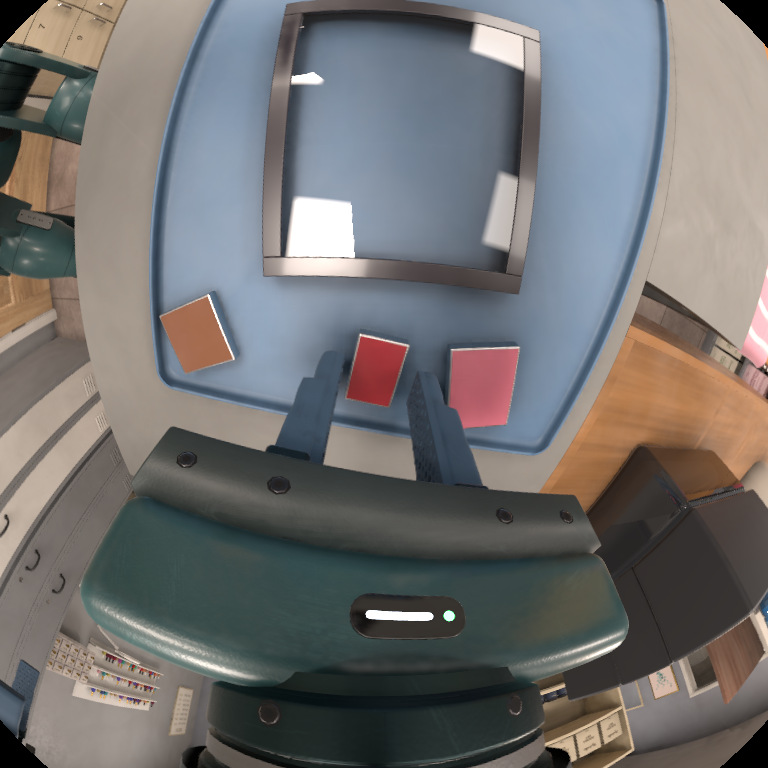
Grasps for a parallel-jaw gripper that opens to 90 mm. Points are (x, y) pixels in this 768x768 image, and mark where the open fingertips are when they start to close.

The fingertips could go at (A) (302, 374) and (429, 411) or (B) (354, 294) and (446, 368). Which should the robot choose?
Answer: A

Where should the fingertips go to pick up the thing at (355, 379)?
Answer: [[330, 358], [419, 376]]

